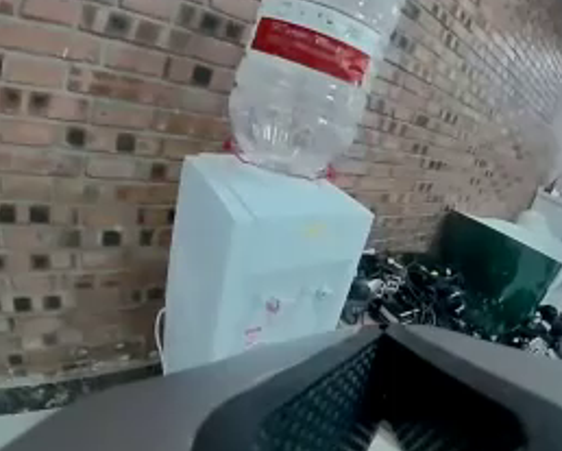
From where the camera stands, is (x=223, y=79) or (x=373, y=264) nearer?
(x=223, y=79)

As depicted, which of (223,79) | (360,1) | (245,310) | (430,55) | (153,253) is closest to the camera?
(360,1)

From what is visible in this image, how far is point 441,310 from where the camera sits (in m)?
1.141

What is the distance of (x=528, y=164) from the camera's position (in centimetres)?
217.2

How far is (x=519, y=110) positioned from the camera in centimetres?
165.3

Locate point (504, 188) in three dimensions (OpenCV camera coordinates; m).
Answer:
(1.648, -0.245, 2.067)

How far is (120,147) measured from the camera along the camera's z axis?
2.394 ft

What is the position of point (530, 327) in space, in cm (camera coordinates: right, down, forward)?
(136.8, 65.5, 151.4)

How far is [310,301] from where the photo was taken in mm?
642

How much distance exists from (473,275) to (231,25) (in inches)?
64.21

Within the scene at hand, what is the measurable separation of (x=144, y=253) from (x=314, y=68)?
654 mm

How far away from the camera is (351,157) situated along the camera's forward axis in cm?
109.4

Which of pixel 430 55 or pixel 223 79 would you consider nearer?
pixel 223 79

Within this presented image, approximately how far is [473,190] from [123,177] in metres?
1.825

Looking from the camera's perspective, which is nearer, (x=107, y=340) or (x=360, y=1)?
(x=360, y=1)

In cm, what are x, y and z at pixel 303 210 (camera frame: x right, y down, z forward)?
(3.5, -2.4, 53.4)

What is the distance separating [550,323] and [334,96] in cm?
206.5

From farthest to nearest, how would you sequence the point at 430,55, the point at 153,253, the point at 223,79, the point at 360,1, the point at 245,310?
the point at 430,55 > the point at 153,253 > the point at 223,79 > the point at 245,310 > the point at 360,1

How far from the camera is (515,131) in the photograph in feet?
5.734

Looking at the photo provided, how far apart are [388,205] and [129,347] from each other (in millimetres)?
1064

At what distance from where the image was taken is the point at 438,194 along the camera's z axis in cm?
153.9

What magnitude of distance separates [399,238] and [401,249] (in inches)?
3.42

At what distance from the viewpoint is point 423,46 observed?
100.2 cm
